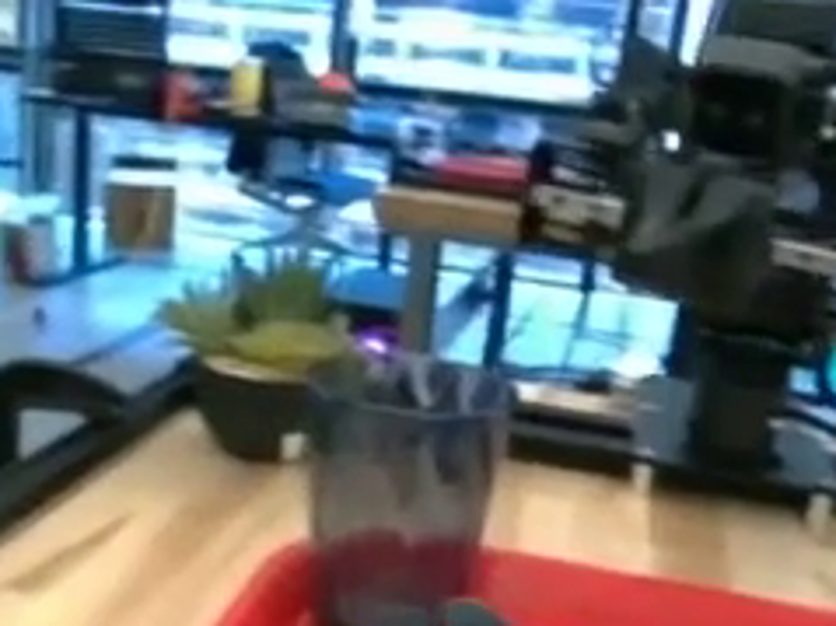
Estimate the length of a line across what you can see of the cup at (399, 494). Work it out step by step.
Real span ≈ 7.2 cm
Edge pixels: (310, 488), (488, 500)
Span in the image = √((488 − 310)² + (500 − 488)²) = 178 px
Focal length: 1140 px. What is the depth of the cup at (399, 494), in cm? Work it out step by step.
Depth = focal length × real span ÷ span in the image = 1140 × 7.2 ÷ 178 = 46.1 cm
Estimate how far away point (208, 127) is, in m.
3.83
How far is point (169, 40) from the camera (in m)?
3.88
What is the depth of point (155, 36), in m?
3.81
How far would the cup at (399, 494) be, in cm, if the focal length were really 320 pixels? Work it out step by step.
Depth = focal length × real span ÷ span in the image = 320 × 7.2 ÷ 178 = 12.9 cm
